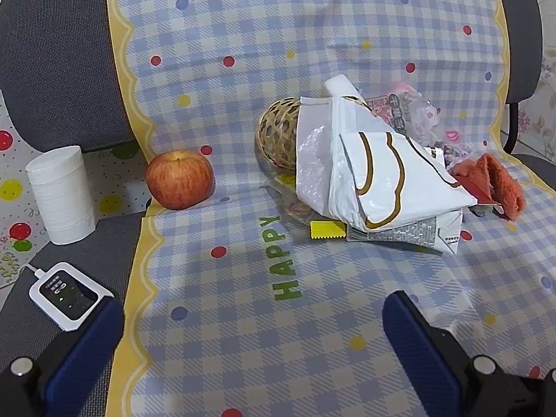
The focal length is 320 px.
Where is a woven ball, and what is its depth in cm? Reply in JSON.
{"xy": [278, 137], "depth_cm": 32.4}
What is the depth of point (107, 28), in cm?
30.0
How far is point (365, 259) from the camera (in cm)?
27.0
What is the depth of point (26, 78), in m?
0.303
